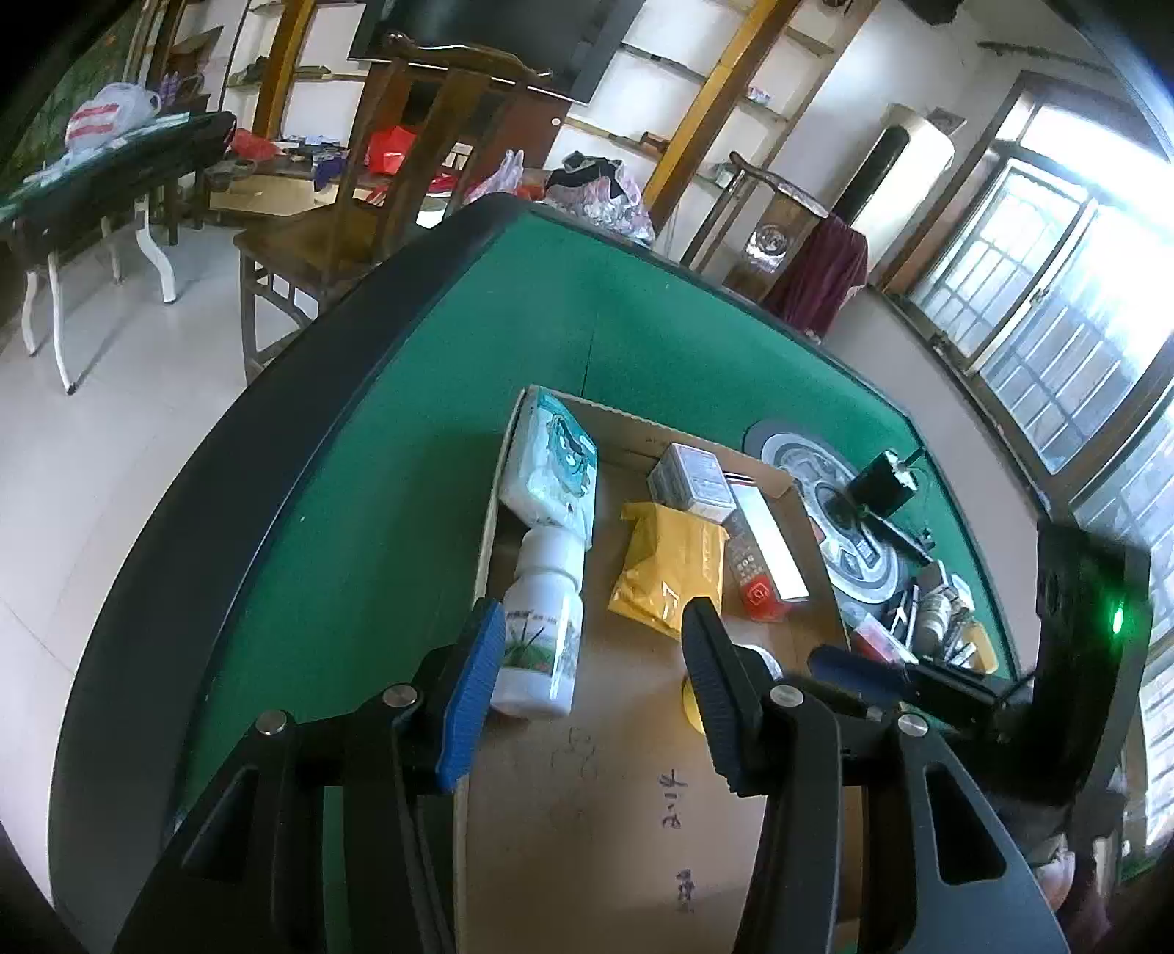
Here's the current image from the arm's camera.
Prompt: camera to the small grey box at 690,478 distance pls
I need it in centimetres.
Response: 24.4 centimetres

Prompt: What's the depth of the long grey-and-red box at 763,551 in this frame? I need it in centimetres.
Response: 24.2 centimetres

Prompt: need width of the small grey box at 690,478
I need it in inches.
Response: 1.9 inches

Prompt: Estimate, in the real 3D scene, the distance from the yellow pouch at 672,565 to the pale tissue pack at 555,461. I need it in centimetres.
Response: 7.3 centimetres

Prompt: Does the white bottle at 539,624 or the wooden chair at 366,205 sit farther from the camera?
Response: The wooden chair

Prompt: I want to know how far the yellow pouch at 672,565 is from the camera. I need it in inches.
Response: 8.2 inches

